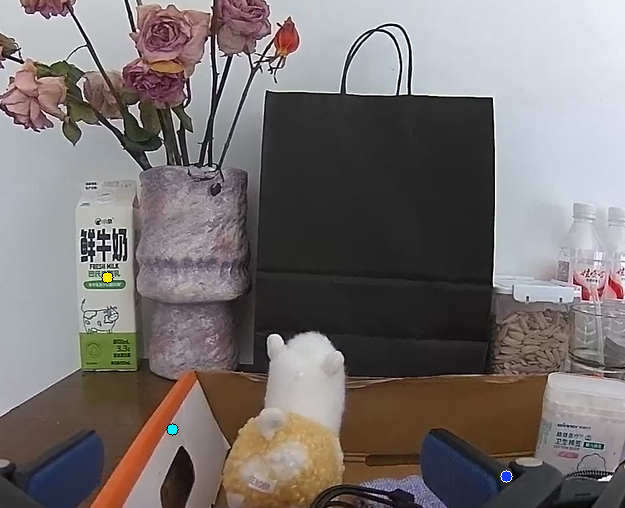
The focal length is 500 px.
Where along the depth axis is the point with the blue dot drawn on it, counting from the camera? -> ~9.5 centimetres.
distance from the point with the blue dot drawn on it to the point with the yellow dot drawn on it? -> ~53.6 centimetres.
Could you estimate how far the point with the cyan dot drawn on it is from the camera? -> ~26.3 centimetres.
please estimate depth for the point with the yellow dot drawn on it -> ~54.9 centimetres.
